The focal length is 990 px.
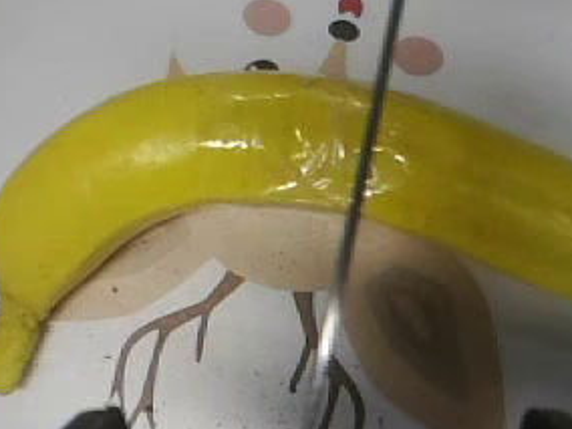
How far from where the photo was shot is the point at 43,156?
0.813ft

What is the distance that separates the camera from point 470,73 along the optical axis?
0.27 metres

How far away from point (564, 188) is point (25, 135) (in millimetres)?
148

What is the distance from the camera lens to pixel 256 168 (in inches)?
9.39

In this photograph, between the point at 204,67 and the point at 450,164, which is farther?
the point at 204,67

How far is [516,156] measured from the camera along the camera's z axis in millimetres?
237

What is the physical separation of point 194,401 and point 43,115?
9.1 centimetres

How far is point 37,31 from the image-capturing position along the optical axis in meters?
0.28

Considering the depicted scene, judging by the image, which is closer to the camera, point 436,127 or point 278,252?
point 436,127

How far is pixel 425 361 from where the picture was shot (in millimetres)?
264

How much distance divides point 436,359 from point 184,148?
88 millimetres

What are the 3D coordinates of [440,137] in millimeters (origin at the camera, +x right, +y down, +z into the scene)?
(37, -18, 236)

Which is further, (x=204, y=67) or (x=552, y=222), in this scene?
(x=204, y=67)

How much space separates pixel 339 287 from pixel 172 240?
0.05 metres

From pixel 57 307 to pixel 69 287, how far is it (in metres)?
0.02

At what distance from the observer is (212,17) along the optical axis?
27.7 cm

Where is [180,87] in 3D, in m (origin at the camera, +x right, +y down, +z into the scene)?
(-0.026, -0.031, 0.244)

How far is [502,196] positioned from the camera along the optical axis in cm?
23.4

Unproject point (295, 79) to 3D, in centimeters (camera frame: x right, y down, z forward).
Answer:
(0.2, -3.3, 24.2)

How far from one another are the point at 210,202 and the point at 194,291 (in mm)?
36

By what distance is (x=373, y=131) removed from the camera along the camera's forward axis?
236mm
